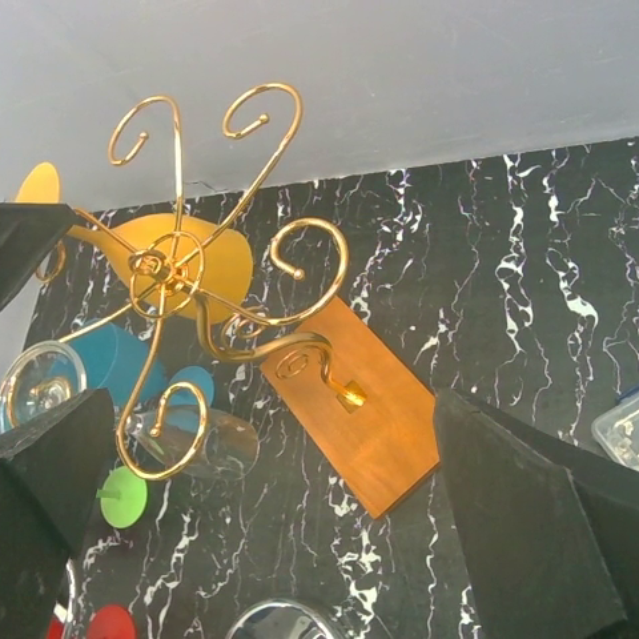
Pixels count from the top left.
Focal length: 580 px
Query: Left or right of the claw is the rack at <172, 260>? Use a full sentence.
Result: For alignment with the rack at <172, 260>, the direction of travel is left.
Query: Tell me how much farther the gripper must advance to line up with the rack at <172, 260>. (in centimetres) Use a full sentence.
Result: Depth-wise, along the approach, the rack at <172, 260> lies in front of the fingers by 17.0cm.
